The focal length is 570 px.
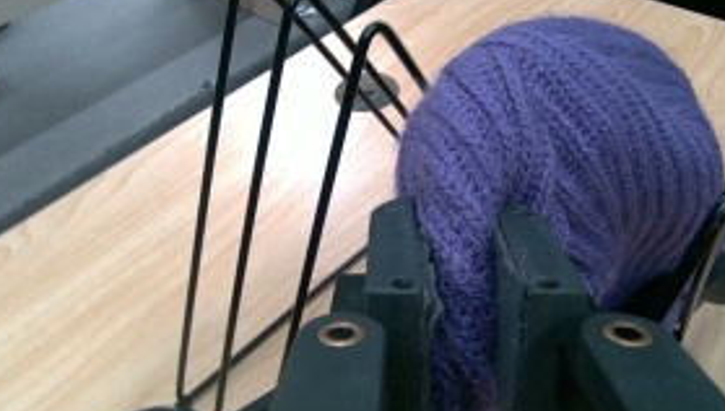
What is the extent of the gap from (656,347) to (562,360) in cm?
1.4

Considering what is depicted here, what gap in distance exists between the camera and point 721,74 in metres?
0.41

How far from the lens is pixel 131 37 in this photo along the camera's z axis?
5.574 feet

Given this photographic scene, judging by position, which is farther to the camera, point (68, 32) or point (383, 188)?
point (68, 32)

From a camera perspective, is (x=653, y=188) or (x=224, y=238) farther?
(x=224, y=238)

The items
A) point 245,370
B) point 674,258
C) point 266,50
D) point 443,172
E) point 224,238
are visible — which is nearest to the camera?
point 443,172

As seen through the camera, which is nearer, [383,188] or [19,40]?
[383,188]

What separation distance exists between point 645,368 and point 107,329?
30.3cm

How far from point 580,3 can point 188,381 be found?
1.438 feet

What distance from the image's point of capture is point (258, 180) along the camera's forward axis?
0.20 metres

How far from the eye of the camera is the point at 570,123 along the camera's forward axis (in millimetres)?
102

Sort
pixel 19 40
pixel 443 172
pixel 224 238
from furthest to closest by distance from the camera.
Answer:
1. pixel 19 40
2. pixel 224 238
3. pixel 443 172

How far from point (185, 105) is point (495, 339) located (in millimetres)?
1451

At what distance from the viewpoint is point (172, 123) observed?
139.4 cm

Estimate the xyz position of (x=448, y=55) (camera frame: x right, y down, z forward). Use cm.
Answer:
(7.0, -12.1, 45.4)

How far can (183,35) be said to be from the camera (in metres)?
1.68

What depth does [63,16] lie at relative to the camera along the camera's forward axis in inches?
72.02

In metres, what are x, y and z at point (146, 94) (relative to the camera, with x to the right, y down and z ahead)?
(-0.555, -0.285, 1.491)

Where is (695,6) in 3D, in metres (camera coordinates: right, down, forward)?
(0.740, -0.442, 1.214)

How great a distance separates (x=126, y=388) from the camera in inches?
11.18

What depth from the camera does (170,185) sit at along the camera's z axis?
38.2cm

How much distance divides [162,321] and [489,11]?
373 millimetres

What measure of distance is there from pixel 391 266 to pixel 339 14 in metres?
1.71
